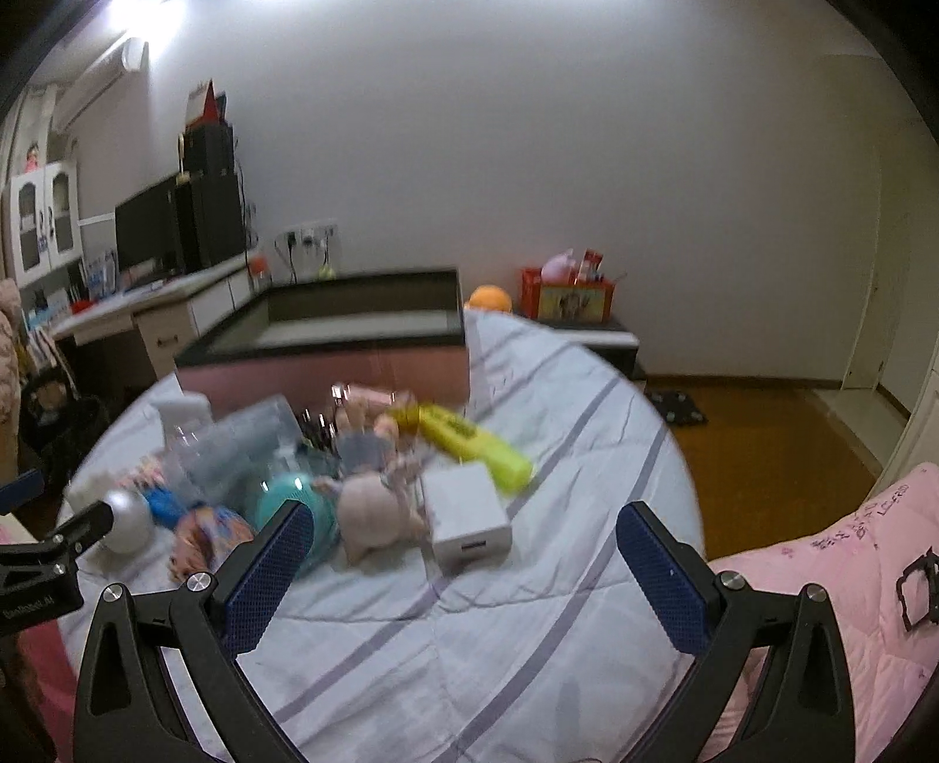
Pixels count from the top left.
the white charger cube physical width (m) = 0.04
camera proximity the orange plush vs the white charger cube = white charger cube
